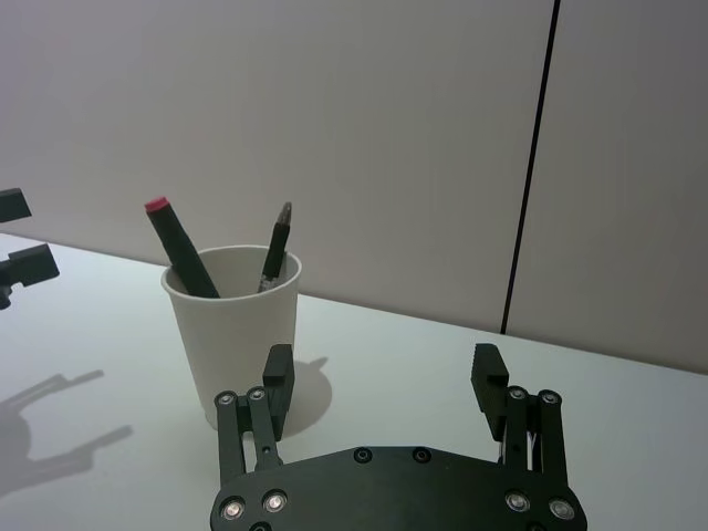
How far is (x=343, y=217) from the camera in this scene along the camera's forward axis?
451 mm

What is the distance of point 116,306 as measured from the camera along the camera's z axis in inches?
18.34

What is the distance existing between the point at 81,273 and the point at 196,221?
0.542ft

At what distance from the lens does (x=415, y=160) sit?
0.402m

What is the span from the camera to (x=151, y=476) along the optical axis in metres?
0.268

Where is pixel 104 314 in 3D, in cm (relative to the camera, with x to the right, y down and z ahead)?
(-26.3, 5.1, 45.0)

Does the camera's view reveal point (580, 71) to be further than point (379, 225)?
No

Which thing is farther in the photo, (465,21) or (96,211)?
(96,211)

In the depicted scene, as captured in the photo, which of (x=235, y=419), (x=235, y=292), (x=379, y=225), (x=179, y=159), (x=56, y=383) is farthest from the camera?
(x=179, y=159)

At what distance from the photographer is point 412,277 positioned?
1.471 ft

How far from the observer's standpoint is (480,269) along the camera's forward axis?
16.47 inches

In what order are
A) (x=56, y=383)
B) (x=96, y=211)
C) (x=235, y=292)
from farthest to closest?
(x=96, y=211)
(x=56, y=383)
(x=235, y=292)

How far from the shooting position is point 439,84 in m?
0.369

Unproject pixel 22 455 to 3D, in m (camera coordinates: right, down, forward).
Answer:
(-0.217, 0.124, 0.281)

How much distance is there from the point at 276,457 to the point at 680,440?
0.310 meters

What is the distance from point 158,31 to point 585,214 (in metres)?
0.453

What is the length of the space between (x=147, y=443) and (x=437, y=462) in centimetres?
25.1

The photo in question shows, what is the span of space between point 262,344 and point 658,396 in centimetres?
31.3

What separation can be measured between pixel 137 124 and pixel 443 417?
0.460m

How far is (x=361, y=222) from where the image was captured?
0.446 meters

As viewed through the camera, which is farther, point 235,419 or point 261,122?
point 261,122

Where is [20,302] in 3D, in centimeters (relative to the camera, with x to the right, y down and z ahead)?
(-36.6, 4.0, 46.9)

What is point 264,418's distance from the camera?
0.142 m
